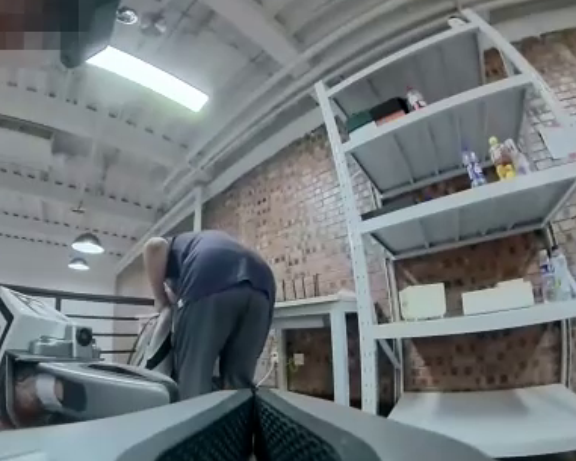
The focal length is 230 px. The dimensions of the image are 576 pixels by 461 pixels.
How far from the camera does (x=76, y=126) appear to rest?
1692 mm

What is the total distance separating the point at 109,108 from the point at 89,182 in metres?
1.43

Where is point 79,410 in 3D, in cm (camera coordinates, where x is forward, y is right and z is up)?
(8.1, -13.5, -11.1)

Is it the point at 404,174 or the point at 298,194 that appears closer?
the point at 404,174

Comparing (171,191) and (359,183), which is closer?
(359,183)

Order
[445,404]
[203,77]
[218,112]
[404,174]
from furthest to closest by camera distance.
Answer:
[218,112]
[203,77]
[404,174]
[445,404]

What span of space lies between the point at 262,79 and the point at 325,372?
2562 mm

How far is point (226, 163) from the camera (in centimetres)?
288.9

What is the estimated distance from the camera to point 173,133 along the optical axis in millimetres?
2460

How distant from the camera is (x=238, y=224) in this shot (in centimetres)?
241.5

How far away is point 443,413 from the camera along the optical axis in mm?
686

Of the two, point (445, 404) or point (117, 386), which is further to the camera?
point (445, 404)

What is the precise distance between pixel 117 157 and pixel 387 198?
3.11 meters

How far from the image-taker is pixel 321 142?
6.504 feet

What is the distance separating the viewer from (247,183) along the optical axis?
2.50 m

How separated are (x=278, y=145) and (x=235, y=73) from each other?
2.641 feet

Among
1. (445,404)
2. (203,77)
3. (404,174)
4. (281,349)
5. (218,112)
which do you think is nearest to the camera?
(445,404)

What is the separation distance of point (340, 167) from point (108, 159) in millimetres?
3004

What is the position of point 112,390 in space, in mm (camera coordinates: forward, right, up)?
(93, -108, -95)

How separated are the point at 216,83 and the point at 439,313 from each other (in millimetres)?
2463

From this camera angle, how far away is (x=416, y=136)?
1026 mm

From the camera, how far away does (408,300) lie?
795 millimetres

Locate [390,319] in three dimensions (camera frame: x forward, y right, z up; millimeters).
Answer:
(1265, 637, -516)
